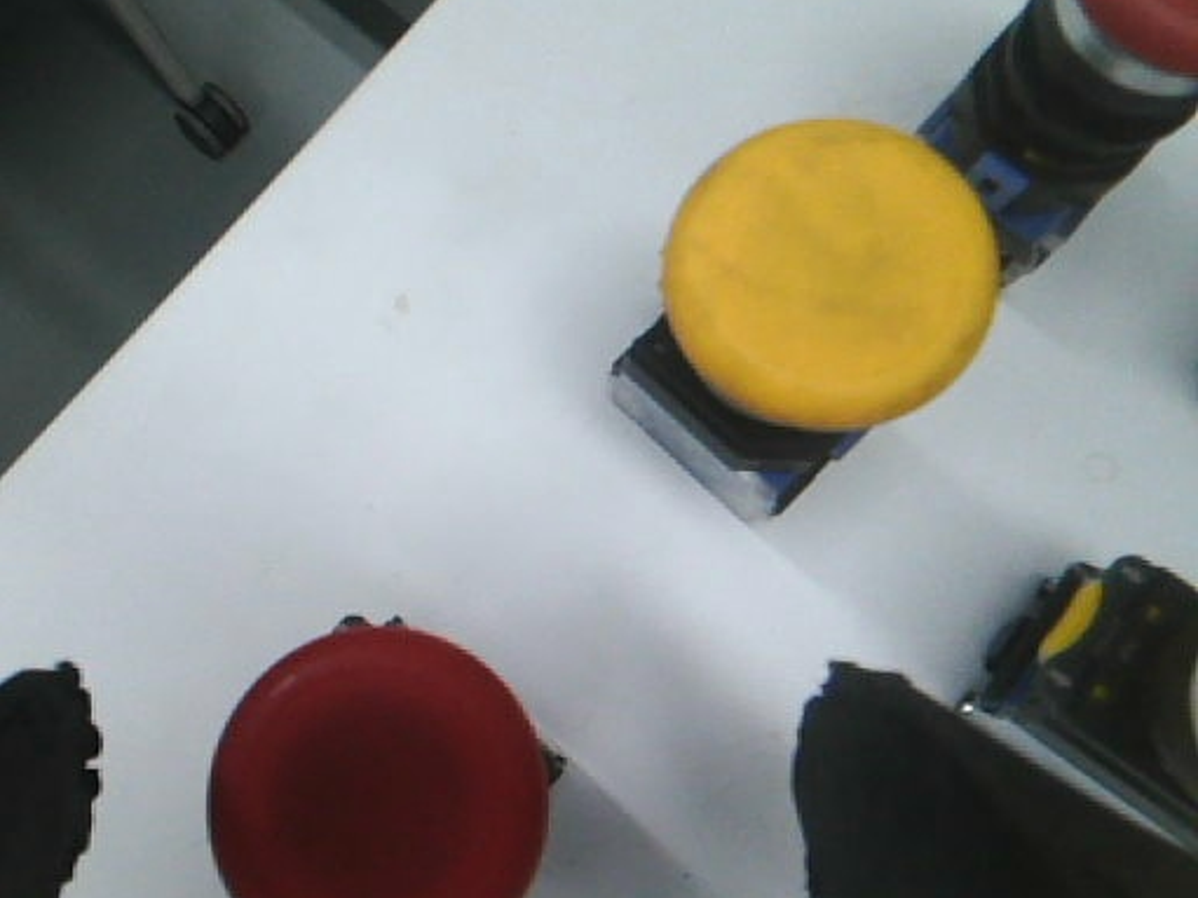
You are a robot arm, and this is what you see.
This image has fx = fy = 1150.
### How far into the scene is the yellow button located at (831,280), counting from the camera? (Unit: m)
Approx. 0.138 m

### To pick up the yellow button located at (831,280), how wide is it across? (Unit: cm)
Approx. 3.9 cm

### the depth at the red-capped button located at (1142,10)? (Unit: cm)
Approx. 14.1 cm

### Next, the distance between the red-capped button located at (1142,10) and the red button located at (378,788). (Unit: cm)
Approx. 13.0 cm

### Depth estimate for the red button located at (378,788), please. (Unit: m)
Approx. 0.120 m

